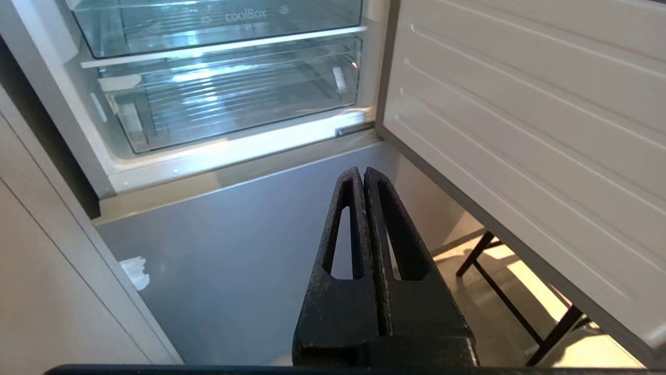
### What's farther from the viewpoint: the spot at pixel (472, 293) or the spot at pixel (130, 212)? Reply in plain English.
Between the spot at pixel (130, 212) and the spot at pixel (472, 293), the one that lies farther from the camera is the spot at pixel (472, 293).

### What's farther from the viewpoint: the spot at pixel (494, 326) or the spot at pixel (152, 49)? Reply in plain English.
Between the spot at pixel (152, 49) and the spot at pixel (494, 326), the one that lies farther from the camera is the spot at pixel (494, 326).

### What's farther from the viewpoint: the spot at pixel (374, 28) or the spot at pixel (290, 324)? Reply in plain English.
Between the spot at pixel (290, 324) and the spot at pixel (374, 28), the one that lies farther from the camera is the spot at pixel (290, 324).

